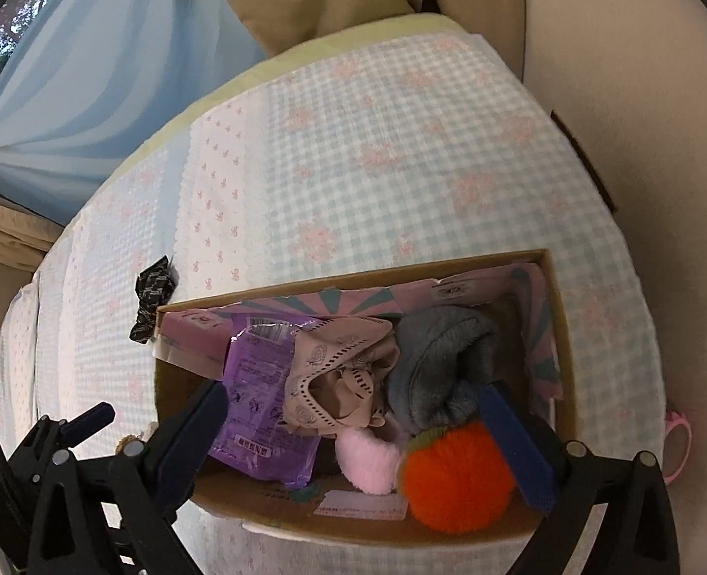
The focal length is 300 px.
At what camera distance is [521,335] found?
21.2cm

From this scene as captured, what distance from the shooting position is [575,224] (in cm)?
22.5

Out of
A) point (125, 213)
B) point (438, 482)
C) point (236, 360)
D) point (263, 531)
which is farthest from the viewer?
point (125, 213)

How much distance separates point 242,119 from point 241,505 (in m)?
0.510

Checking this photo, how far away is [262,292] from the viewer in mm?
202

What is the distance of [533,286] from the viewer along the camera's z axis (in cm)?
16.5

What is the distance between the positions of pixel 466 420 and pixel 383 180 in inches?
9.50

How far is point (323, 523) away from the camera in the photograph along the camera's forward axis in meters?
0.153

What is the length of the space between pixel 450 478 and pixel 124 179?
79.6cm

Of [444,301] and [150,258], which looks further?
[150,258]

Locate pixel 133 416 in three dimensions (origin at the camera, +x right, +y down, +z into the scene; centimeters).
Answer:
(-34.7, 20.0, 35.0)

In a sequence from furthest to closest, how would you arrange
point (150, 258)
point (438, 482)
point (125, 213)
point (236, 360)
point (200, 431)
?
point (125, 213), point (150, 258), point (236, 360), point (438, 482), point (200, 431)

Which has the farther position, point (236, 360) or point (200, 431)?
point (236, 360)

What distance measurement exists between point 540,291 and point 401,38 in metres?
0.460

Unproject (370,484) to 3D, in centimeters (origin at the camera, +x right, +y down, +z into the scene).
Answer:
(1.2, 13.8, 18.0)

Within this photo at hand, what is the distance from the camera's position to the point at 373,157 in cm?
31.6

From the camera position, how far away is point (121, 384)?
0.374 m

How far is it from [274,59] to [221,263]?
437 millimetres

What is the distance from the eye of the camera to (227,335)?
28.2cm

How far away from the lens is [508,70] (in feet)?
0.977

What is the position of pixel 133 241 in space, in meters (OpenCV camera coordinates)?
(-0.401, -0.087, 0.443)

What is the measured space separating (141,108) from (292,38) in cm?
53.4

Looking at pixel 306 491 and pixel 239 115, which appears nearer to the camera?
pixel 306 491
